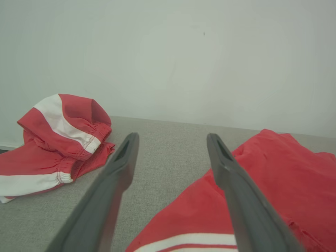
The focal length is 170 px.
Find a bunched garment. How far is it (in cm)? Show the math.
Location: (54, 147)
Edges: (22, 117), (59, 185)
Size in pixels = sqrt((59 - 22)^2 + (185 - 117)^2) = 77 px
Physical size ≈ 10.6 cm
Distance from the camera = focal length * physical size / size in pixels = 170 * 10.6 / 77 = 23.4 cm
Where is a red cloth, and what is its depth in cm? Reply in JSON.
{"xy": [292, 188], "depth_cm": 25.1}
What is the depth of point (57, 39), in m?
0.552
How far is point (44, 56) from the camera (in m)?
0.576
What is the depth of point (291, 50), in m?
0.552
